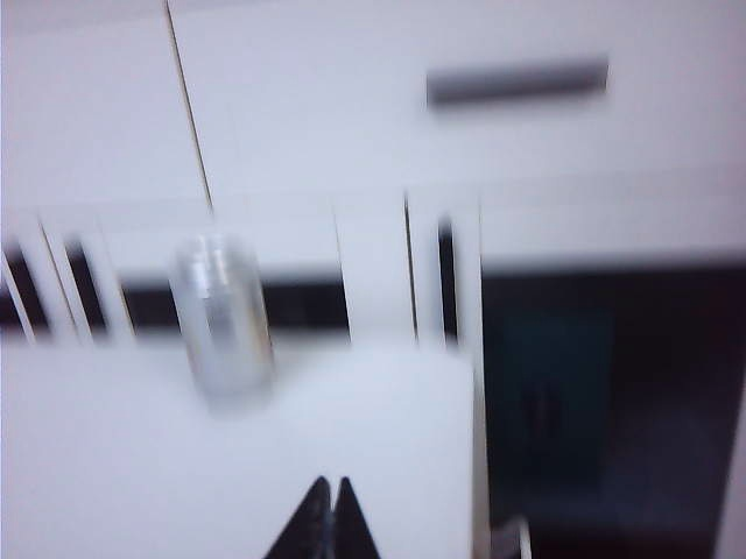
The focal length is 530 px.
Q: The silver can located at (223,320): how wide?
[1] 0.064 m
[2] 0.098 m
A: 1
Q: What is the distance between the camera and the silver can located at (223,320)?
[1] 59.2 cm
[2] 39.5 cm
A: 2
